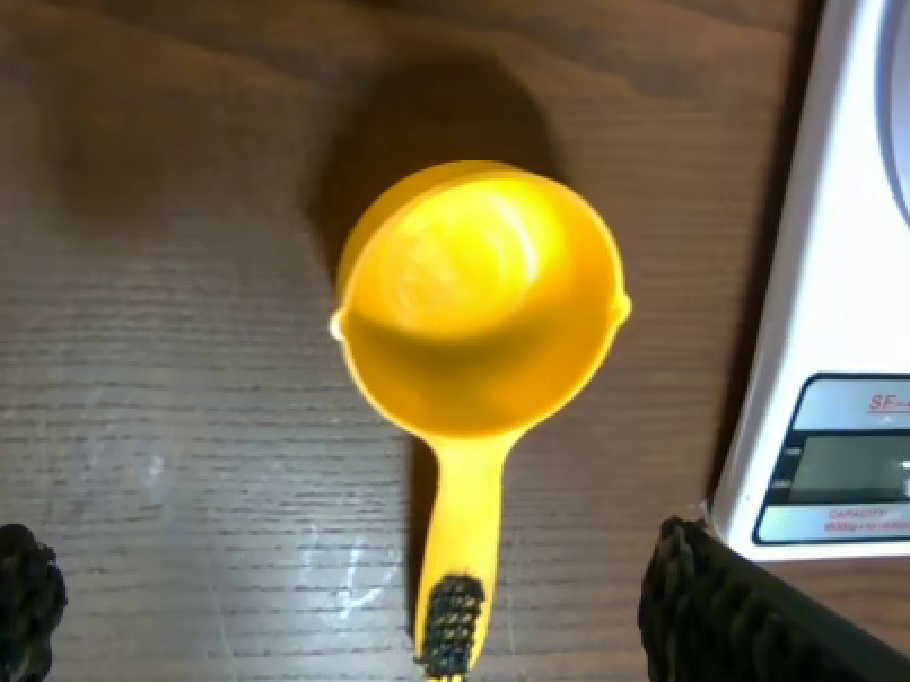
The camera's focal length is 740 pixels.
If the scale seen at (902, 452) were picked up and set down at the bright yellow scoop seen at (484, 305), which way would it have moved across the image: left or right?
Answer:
Left
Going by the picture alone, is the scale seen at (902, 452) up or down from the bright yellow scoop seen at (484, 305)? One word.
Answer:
Down
